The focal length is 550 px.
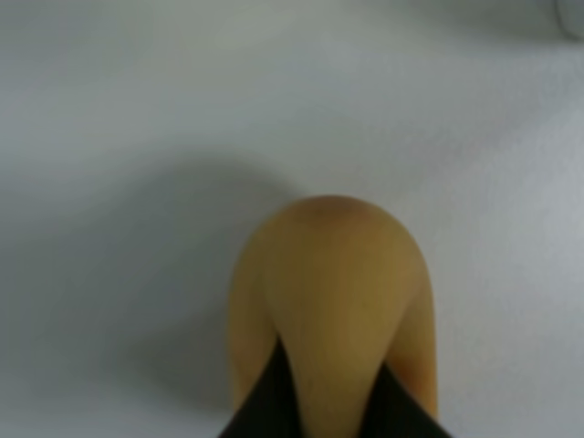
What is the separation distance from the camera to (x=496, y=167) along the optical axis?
0.134 metres

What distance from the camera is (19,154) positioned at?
122mm

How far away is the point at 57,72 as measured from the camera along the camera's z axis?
0.120m

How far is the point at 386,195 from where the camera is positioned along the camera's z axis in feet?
0.434

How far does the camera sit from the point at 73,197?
4.91 inches

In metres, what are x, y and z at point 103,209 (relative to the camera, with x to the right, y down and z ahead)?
(-0.044, -0.003, 0.126)

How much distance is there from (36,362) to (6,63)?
68 mm

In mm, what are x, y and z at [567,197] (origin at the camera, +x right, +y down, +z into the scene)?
(66, -6, 137)

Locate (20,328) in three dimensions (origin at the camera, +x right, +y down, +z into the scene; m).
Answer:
(-0.064, 0.025, 0.129)

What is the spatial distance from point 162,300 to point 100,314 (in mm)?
15

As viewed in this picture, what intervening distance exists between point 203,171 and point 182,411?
59 mm

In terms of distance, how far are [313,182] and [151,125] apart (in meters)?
0.039

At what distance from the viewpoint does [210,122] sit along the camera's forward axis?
0.125m

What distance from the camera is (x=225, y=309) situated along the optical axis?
13.3cm

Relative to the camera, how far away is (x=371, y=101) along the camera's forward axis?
0.422 ft

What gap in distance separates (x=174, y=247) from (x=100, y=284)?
0.019 m

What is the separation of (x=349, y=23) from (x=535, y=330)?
0.289ft

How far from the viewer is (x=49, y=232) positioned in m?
0.126
